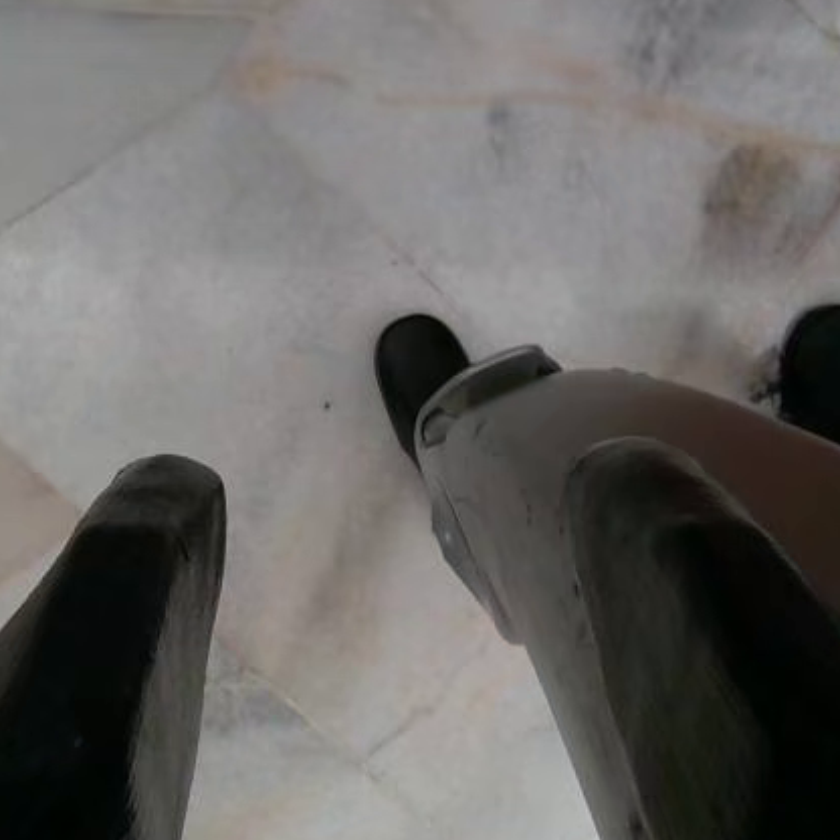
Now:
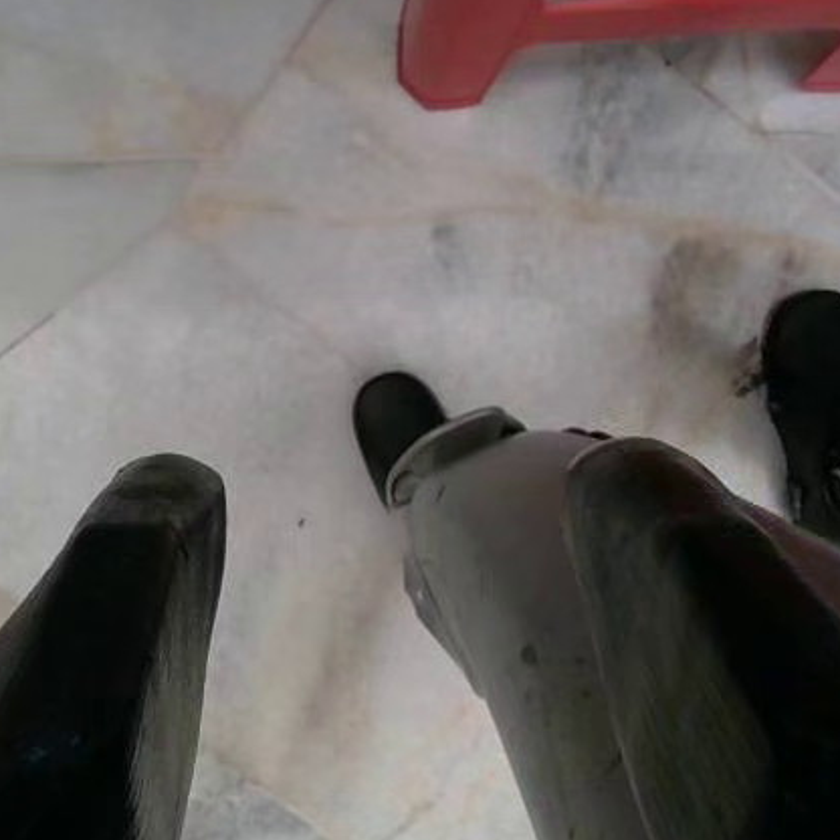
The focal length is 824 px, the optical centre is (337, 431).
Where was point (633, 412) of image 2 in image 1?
[672, 325]
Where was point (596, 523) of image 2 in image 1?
on the gripper
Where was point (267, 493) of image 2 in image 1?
[295, 374]
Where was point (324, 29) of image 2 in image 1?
out of view
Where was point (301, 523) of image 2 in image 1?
[326, 407]
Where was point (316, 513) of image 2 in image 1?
[341, 397]
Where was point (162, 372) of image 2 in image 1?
[197, 239]
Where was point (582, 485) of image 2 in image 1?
on the gripper
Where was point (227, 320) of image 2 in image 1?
[268, 190]
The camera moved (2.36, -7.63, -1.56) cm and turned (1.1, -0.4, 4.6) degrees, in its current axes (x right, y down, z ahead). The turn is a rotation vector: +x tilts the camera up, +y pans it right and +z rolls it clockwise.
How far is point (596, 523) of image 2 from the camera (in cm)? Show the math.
Same point in image 1: it moves with the camera, so can't triangulate
Depth ≈ 9.5 cm
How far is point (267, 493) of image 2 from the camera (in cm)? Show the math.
Same point in image 1: (295, 374)
Lens distortion: small
With the camera's turn undone = (295, 374) rotated by (-1.1, 0.4, -4.6) degrees = (297, 393)
Shift in y = 393 - 493 = -100 px
Pixels from centre = 393 - 431 = -38 px
Depth = (focal length * move down - pixels from centre * move ahead) / shift = (824 * (-7.63) - (-38) * (-1.56)) / (-100) = (-6287.12 - 59.28) / (-100) = -6346.4 / (-100) = 63.5 cm
